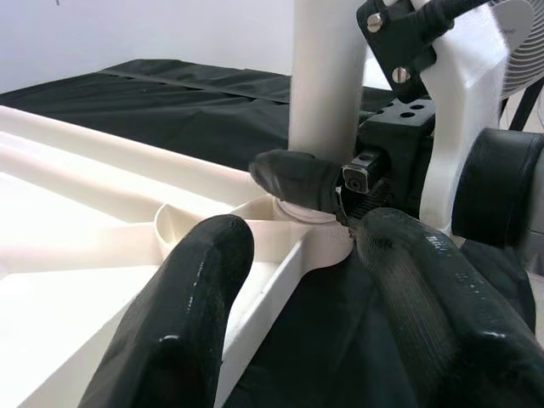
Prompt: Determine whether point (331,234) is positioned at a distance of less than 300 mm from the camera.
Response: Yep.

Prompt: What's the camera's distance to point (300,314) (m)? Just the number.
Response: 0.185

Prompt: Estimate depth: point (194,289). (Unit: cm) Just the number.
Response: 6.3

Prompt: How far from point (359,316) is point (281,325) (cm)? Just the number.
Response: 4.2

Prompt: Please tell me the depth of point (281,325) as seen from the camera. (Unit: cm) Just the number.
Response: 18.0

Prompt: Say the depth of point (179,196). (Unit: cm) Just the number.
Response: 24.8

